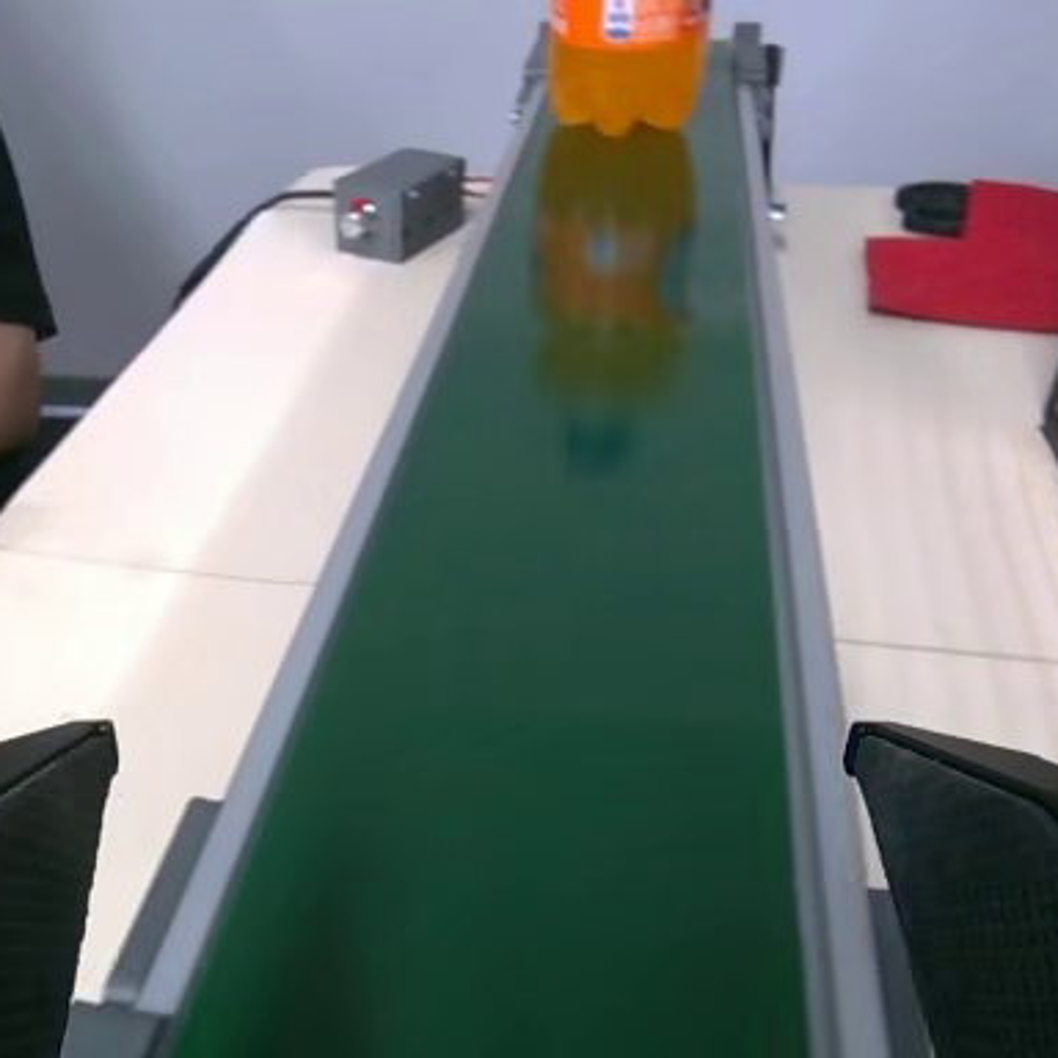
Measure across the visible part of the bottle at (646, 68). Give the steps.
Real size ≈ 5.8 cm
Edges: (552, 68), (701, 68)
Size in pixels = 701 - 552 = 149 px
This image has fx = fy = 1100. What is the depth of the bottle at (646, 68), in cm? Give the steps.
Depth = focal length × real size / size in pixels = 1100 × 5.8 / 149 = 42.8 cm
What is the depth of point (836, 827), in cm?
15.7
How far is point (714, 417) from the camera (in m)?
0.25
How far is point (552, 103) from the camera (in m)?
0.47
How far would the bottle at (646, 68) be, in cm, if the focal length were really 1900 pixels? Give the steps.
Depth = focal length × real size / size in pixels = 1900 × 5.8 / 149 = 74.0 cm
